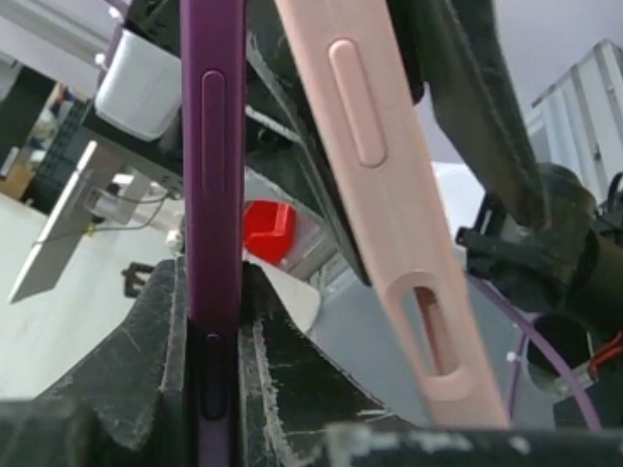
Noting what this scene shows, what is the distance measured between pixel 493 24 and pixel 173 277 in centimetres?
10.0

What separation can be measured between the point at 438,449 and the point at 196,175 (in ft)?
0.219

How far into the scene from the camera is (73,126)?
125.39 inches

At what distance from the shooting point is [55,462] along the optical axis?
1.28 inches

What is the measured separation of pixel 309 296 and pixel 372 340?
18.1 centimetres

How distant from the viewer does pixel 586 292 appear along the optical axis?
0.535m

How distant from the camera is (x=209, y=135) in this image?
9.3 cm

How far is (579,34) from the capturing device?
753 millimetres

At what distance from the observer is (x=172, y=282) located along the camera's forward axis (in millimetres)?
119

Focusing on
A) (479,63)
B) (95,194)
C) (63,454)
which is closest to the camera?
(63,454)

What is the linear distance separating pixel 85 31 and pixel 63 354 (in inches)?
86.90

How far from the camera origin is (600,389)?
56.0cm

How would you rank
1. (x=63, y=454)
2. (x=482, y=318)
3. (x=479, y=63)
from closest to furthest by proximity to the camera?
(x=63, y=454) < (x=479, y=63) < (x=482, y=318)

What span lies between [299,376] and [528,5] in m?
0.723

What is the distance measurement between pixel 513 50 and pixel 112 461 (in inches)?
31.35

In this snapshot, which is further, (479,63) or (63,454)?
(479,63)

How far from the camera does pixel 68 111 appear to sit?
318.5 cm

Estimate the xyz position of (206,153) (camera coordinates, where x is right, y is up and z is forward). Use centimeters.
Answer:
(-1.4, 1.0, 9.4)

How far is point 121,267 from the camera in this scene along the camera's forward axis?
10.127 ft

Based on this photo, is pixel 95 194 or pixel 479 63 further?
pixel 95 194

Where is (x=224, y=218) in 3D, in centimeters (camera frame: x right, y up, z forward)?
(-1.2, 0.2, 9.9)

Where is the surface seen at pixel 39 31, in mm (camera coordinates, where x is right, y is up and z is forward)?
(-291, 216, 747)

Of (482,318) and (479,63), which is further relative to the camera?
(482,318)
